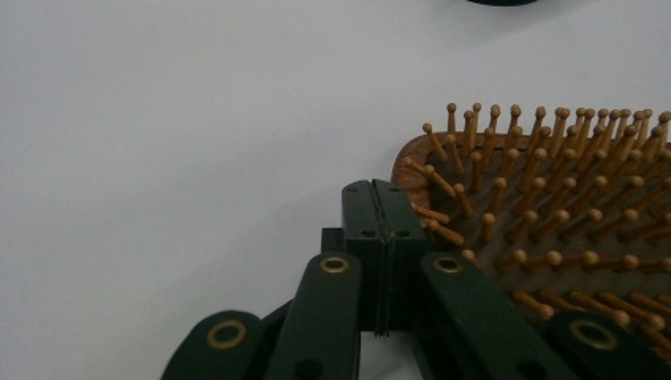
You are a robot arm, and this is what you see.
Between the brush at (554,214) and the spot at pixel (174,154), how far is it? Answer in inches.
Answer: 5.5 inches
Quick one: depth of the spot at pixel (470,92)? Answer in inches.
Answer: 6.7 inches
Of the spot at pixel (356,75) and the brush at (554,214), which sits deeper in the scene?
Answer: The spot at pixel (356,75)
